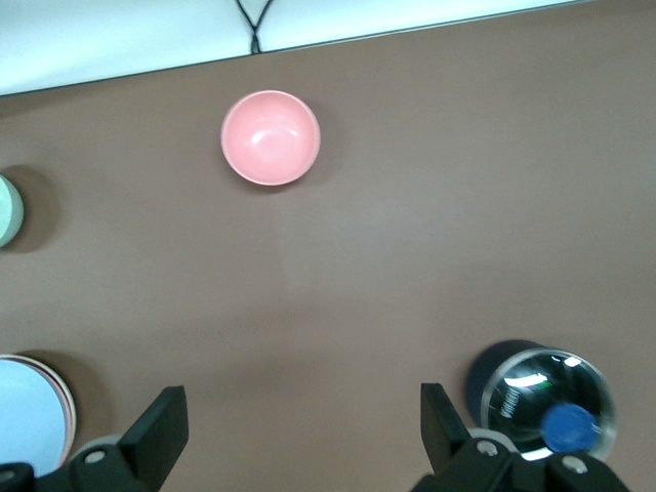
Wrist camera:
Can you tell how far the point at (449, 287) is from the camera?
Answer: roughly 23.6 in
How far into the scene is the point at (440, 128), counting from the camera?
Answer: roughly 23.7 in
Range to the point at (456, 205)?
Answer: roughly 23.6 in
